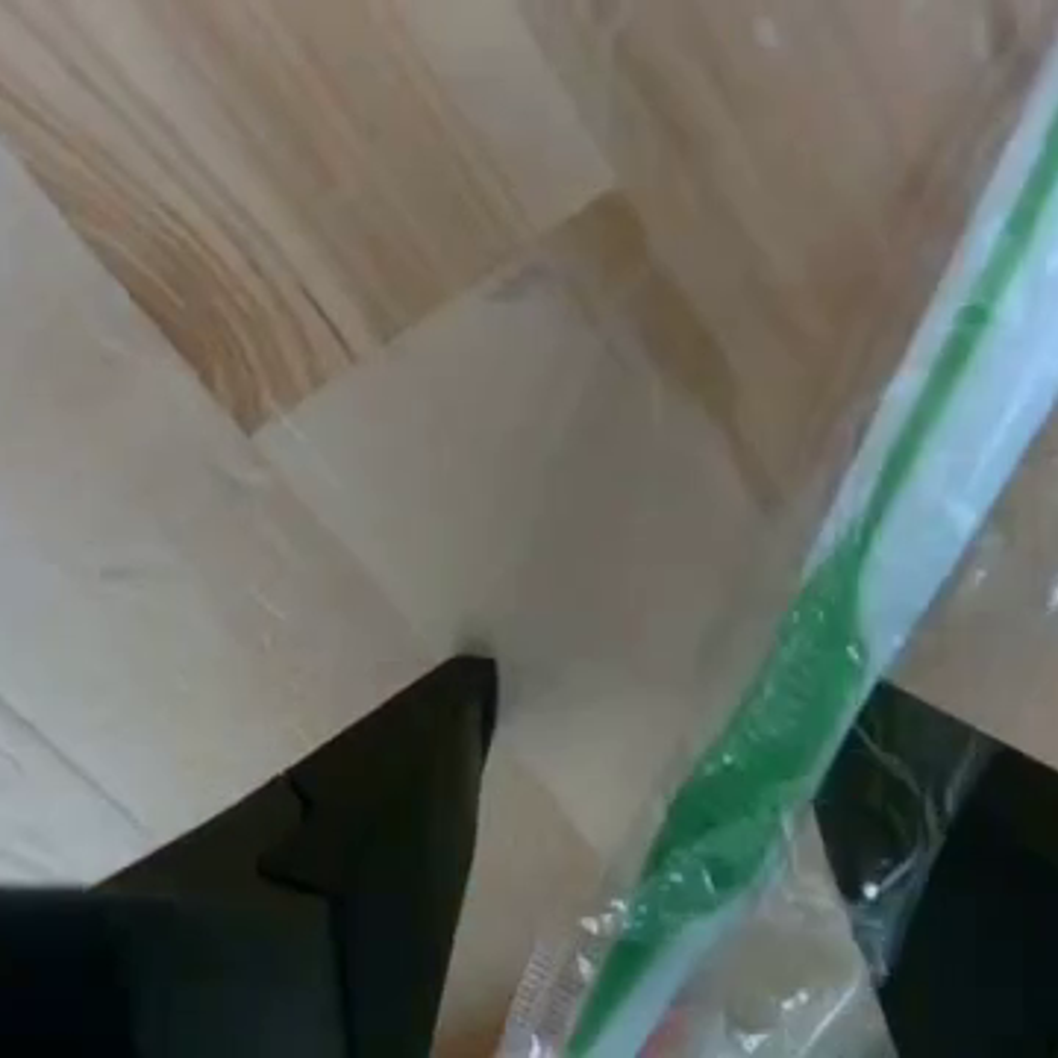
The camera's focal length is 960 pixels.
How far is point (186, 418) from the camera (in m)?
0.084
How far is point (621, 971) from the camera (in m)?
0.110
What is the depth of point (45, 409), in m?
0.083
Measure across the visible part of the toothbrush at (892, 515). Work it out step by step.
Real size ≈ 1.3 cm
Edge pixels: (841, 490), (962, 551)
Size in pixels = √((962 - 841)² + (551 - 490)²) = 136 px
